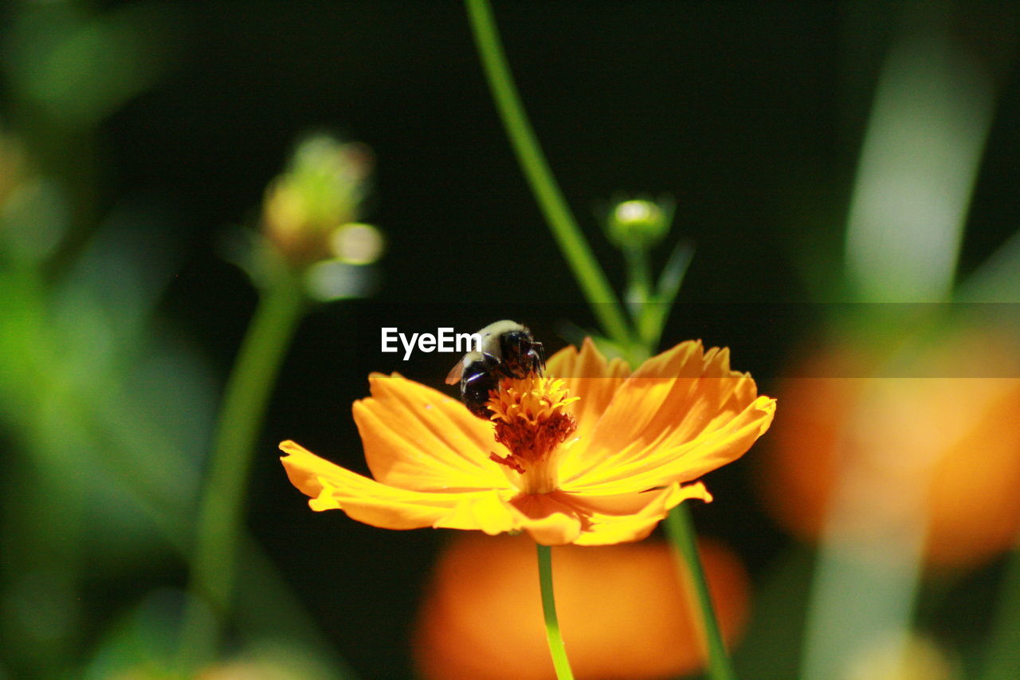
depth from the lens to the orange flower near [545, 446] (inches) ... 6.3
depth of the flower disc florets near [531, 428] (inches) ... 6.3
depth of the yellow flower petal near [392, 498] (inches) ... 5.6
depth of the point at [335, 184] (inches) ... 8.8
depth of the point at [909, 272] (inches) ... 9.2
